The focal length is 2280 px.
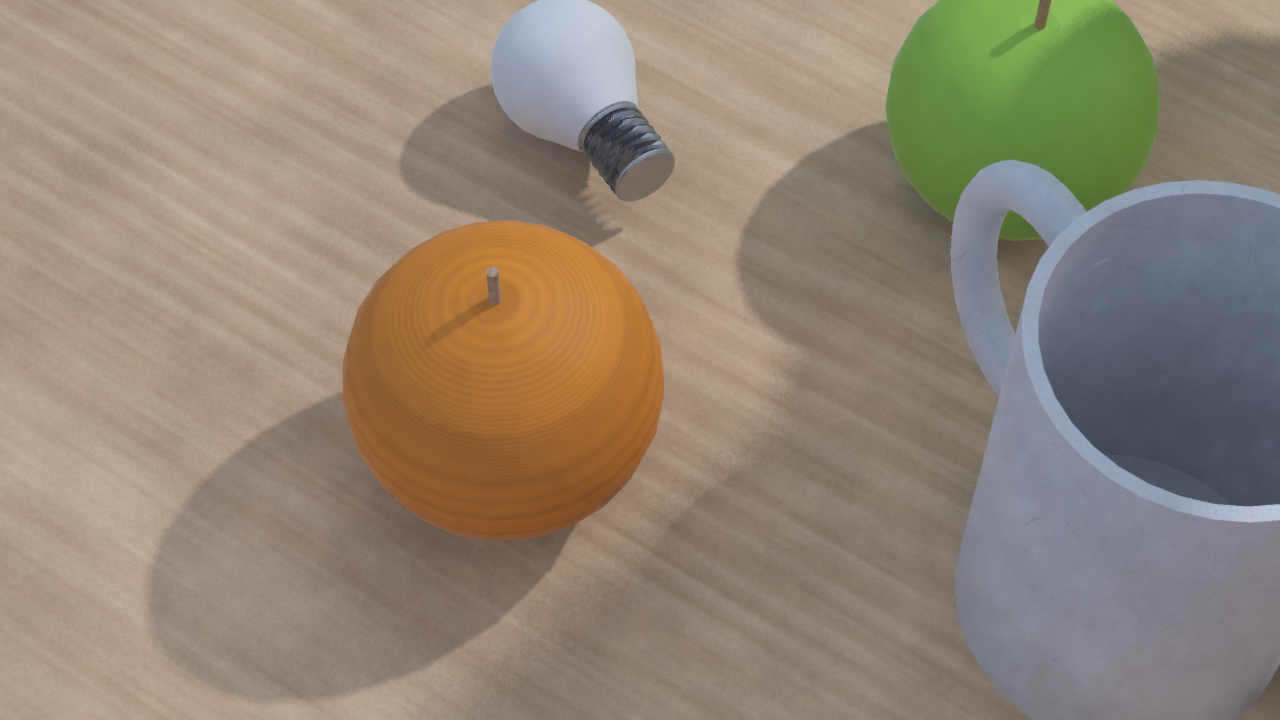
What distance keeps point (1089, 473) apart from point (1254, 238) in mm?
67

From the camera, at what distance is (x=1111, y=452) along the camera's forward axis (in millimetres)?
506

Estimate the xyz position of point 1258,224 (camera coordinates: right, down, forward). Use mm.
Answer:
(116, -25, 426)

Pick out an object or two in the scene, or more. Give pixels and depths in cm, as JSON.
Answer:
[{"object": "bulb", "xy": [580, 91], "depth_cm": 53.0}]

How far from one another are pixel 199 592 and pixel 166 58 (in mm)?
150

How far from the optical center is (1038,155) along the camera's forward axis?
1.636 ft

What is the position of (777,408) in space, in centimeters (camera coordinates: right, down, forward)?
(3.1, 1.1, 51.8)

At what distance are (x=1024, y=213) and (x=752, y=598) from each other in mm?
107

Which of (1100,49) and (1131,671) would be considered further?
(1100,49)

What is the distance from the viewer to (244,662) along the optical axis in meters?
0.485

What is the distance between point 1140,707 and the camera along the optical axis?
1.493ft

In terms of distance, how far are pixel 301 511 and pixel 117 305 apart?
0.236ft

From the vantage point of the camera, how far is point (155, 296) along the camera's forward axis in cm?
53.4

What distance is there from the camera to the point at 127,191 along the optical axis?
55.0 centimetres

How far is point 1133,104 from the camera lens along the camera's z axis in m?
0.503

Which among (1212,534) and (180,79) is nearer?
(1212,534)

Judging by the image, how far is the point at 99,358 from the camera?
525mm

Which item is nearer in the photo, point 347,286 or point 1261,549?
point 1261,549
